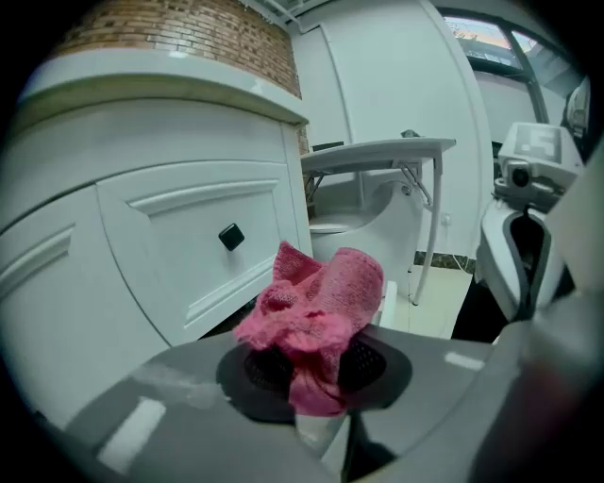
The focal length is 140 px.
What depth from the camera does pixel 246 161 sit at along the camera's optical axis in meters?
0.196

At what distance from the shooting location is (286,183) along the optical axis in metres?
0.275

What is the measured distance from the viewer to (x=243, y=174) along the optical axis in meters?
0.194

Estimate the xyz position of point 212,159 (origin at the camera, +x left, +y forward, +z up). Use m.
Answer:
(0.123, 0.155, 0.113)

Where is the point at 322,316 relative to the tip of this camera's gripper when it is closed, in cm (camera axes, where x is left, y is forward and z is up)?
(-0.1, -4.4, 1.8)

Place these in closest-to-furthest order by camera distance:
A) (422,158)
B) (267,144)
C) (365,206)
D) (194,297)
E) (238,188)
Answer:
(194,297)
(238,188)
(267,144)
(422,158)
(365,206)

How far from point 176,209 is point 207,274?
92mm

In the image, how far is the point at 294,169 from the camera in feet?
0.954

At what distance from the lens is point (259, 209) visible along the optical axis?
0.231 m

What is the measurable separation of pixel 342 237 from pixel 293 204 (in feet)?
1.199

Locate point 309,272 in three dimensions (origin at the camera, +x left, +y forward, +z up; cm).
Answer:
(-0.3, 11.3, -2.2)

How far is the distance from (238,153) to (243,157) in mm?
11

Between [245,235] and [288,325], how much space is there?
0.598 feet

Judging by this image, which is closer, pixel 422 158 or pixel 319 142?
pixel 422 158

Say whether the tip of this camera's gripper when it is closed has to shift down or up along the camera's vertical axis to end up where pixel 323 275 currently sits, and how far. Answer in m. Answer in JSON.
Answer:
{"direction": "up", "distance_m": 0.034}

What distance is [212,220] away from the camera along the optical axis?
0.556 feet

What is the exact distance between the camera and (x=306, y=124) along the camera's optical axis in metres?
0.269

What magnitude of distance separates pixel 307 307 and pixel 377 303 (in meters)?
0.045

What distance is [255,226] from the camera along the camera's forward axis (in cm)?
22.9

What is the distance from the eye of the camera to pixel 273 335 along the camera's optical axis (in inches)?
2.46

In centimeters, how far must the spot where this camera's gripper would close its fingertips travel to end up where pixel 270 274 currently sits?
16.6

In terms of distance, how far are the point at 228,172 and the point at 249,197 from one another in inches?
1.99

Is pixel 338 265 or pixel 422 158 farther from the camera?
pixel 422 158

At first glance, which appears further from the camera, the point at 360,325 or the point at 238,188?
the point at 238,188

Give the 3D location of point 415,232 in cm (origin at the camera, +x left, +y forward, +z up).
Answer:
(-49.3, 54.1, 5.4)

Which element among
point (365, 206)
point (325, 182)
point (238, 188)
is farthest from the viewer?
point (325, 182)

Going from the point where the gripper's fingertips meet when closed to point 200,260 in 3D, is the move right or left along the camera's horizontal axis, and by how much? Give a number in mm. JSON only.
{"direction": "left", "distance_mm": 143}
